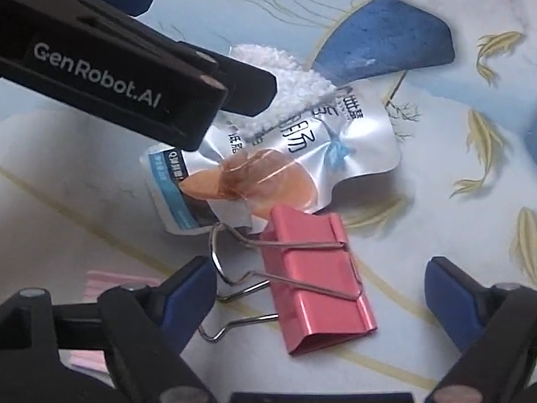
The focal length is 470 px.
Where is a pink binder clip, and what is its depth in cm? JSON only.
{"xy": [309, 272], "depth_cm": 15.9}
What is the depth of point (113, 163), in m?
0.224
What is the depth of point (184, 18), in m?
0.289
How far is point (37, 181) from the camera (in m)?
0.222
